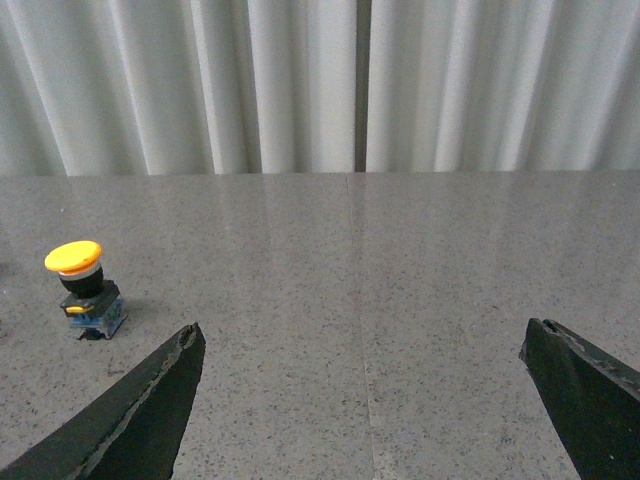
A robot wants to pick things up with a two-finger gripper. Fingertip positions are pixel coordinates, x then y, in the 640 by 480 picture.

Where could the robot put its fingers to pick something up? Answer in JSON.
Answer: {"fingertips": [[50, 285], [120, 285]]}

